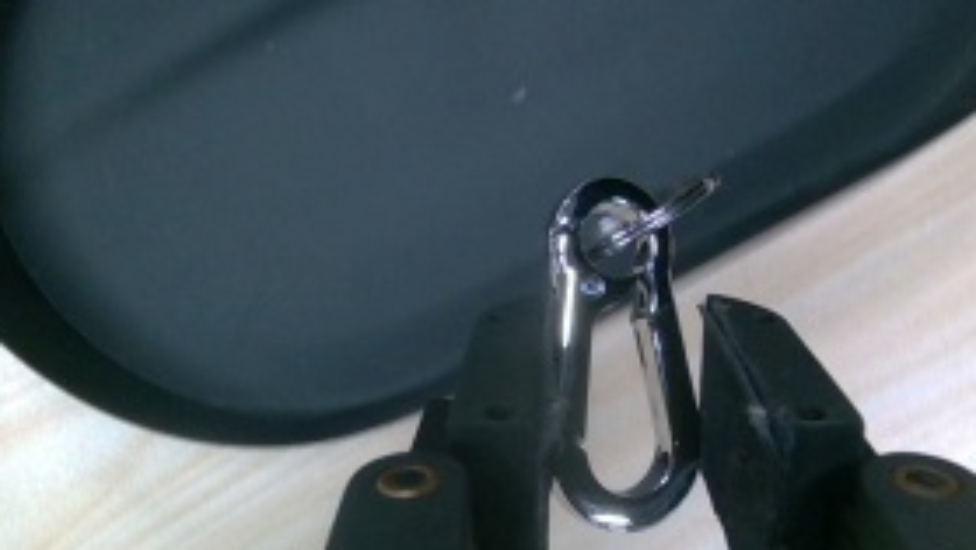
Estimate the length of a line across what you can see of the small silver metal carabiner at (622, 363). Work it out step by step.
Real span ~ 4.7 cm
Edge pixels: (612, 526), (634, 187)
Span in pixels = sqrt((634 - 612)**2 + (526 - 187)**2) = 340 px
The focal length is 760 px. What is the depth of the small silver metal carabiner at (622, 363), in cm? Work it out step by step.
Distance = focal length * real span / span in pixels = 760 * 4.7 / 340 = 10.5 cm
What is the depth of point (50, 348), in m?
0.179
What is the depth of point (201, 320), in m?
0.198
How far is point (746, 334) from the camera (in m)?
0.095
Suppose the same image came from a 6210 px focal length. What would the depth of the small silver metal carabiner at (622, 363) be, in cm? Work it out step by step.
Distance = focal length * real span / span in pixels = 6210 * 4.7 / 340 = 85.8 cm
